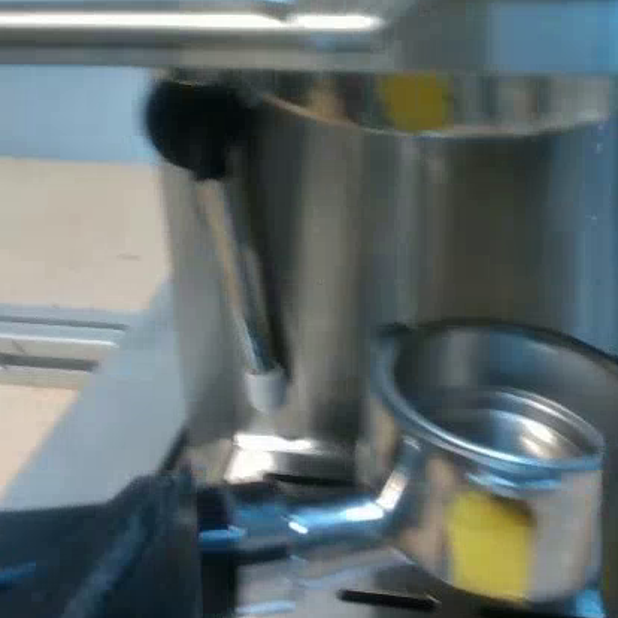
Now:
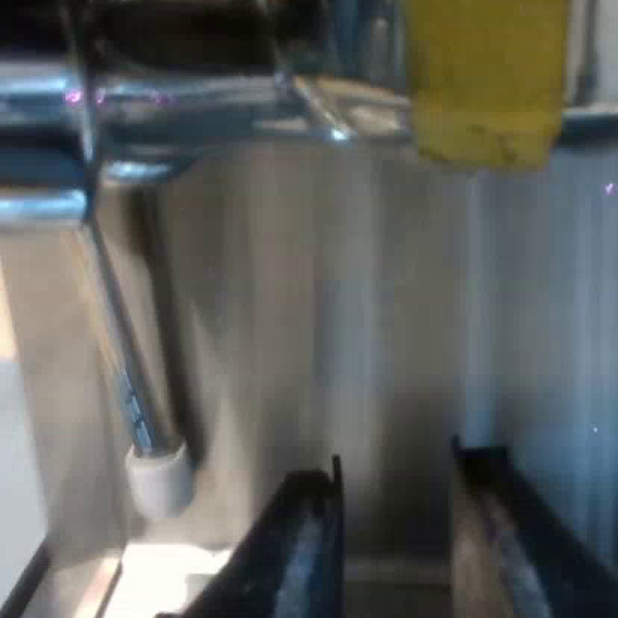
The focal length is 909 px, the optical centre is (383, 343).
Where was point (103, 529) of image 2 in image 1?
[221, 422]
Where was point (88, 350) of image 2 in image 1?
[223, 303]
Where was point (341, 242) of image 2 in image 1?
[386, 244]
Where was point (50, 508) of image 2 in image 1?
[187, 407]
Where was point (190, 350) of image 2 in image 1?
[288, 306]
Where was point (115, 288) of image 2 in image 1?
[246, 266]
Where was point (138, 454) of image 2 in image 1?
[251, 371]
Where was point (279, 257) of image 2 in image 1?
[348, 251]
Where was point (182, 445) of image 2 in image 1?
[279, 367]
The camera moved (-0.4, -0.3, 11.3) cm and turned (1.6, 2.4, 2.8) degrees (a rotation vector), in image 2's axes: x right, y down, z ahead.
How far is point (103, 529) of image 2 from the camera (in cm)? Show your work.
Same point in image 1: (221, 422)
Lens distortion: small
Corrected for the turn = (221, 422) rotated by (-1.6, -2.4, -2.8) degrees = (186, 457)
Parallax in x = 186 − 103 = 83 px
Pixels from centre = 186 − 383 = -197 px
Depth = (focal length × move right − pixels from centre × move ahead) ÷ parallax = (909 × (-0.4) − (-197) × 11.3) ÷ 83 = (-363.6 − (-2226.1)) ÷ 83 = 1862.5 ÷ 83 = 22.4 cm
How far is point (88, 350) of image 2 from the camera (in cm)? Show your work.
Same point in image 1: (223, 303)
Lens distortion: small
Corrected for the turn = (223, 303) rotated by (-1.6, -2.4, -2.8) degrees = (182, 337)
Parallax in x = 182 − 88 = 94 px
Pixels from centre = 182 − 383 = -201 px
Depth = (focal length × move right − pixels from centre × move ahead) ÷ parallax = (909 × (-0.4) − (-201) × 11.3) ÷ 94 = (-363.6 − (-2271.3)) ÷ 94 = 1907.7 ÷ 94 = 20.3 cm
